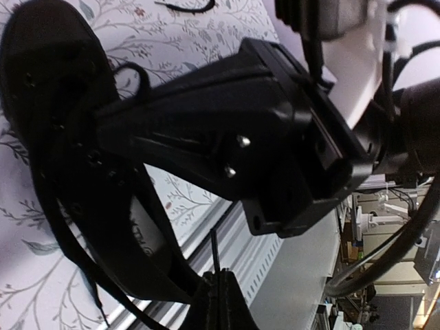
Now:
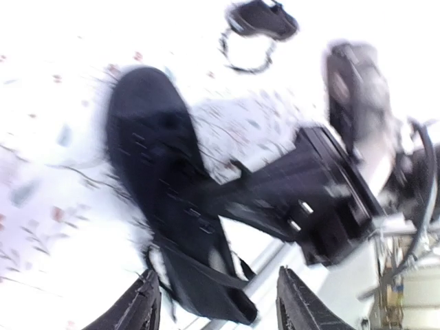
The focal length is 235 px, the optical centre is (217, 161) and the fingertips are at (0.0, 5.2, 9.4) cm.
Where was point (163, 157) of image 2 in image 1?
[55, 89]
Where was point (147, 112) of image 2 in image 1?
[41, 44]
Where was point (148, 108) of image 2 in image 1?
[43, 39]
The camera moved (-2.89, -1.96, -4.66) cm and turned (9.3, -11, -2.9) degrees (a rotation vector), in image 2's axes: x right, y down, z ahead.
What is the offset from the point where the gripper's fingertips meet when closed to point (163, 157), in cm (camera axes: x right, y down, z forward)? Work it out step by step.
Match in image 1: (55, 89)
Lens distortion: too large to triangulate
Estimated depth ≈ 17.8 cm
Right of the camera = (x - centre x) * depth / focal length = (163 - 217) * 17.8 / 235 = -4.1 cm
Down from the camera = (y - centre y) * depth / focal length = (157 - 161) * 17.8 / 235 = -0.3 cm
From the fingertips = (right, down, depth) - fingertips = (-4.1, -0.3, 17.8) - (0.0, 5.2, 9.4) = (-4.1, -5.5, 8.4) cm
Is that point where the fingertips would close? no
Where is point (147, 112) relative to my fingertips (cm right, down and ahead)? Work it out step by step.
Match in image 1: (41, 44)
Lens distortion: too large to triangulate
Estimated depth ≈ 17.7 cm
Right of the camera ≈ -5.6 cm
Down from the camera ≈ -3.9 cm
From the fingertips = (right, down, depth) - fingertips = (-5.6, -3.9, 17.7) - (0.0, 5.2, 9.4) = (-5.6, -9.1, 8.3) cm
Is that point where the fingertips would close? no
